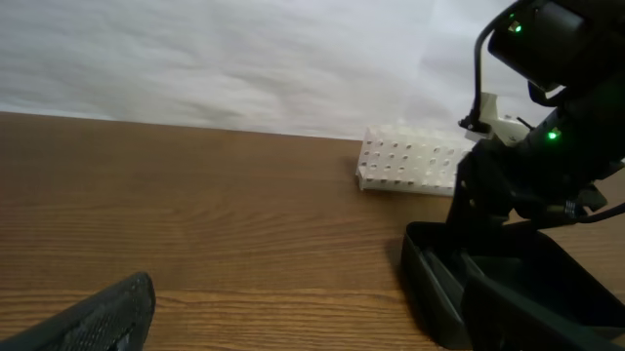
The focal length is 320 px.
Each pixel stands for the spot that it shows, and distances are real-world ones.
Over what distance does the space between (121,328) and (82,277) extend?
0.266 meters

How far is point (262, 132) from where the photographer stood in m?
0.626

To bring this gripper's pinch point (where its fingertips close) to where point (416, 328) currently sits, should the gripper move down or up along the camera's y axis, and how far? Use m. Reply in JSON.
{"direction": "down", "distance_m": 0.105}

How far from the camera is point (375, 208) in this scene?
1.490ft

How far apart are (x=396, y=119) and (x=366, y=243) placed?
1.129 ft

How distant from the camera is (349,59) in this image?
57.3cm

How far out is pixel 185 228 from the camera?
364 mm

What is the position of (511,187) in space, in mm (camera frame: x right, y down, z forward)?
(168, 9, 258)

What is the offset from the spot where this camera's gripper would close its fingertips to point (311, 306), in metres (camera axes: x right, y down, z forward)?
(0.004, 0.087, 0.199)

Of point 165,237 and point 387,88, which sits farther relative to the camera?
point 387,88

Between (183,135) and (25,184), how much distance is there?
0.235 meters

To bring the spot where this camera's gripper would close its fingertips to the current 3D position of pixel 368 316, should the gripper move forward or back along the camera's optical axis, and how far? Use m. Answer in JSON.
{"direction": "forward", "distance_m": 0.199}

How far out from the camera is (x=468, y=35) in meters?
0.571

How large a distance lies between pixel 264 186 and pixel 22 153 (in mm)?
349

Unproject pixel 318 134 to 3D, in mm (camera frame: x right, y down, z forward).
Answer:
(24, -87, 645)

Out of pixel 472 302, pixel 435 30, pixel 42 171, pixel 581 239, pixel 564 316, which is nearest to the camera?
pixel 472 302

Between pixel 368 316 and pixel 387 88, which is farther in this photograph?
pixel 387 88

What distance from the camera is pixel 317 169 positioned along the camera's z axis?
0.529 m

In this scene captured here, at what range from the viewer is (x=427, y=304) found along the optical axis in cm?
29.9

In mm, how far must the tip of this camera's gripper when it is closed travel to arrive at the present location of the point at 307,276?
241

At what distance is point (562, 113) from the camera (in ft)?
0.799

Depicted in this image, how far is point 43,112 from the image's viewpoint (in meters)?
0.567

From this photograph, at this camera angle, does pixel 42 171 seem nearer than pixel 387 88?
Yes

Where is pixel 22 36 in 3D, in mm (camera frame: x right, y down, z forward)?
(-454, -224, 502)

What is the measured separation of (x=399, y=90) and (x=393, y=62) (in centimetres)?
5.6

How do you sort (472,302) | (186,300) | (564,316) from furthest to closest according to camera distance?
1. (564,316)
2. (186,300)
3. (472,302)

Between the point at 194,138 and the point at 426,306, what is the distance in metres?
0.453
